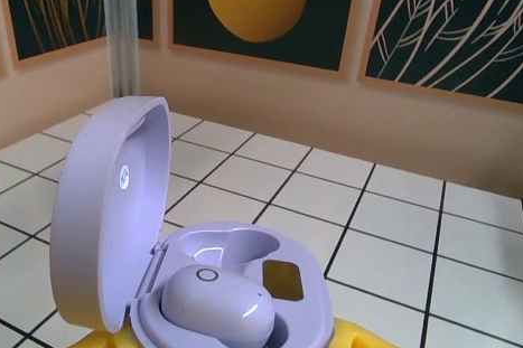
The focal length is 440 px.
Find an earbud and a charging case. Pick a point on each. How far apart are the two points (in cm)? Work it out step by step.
Earbud: pixel (211, 301), depth ≈ 7.7 cm
Charging case: pixel (111, 264), depth ≈ 8.8 cm
Offset in the image plane ≈ 2.1 cm
Depth offset = 8.8 − 7.7 = 1.1 cm
Distance = √(offset in the image plane² + depth offset²) = √(2.1² + 1.1²) = 2.4 cm
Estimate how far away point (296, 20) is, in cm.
70.3
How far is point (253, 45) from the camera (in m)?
0.751
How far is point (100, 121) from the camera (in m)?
0.072
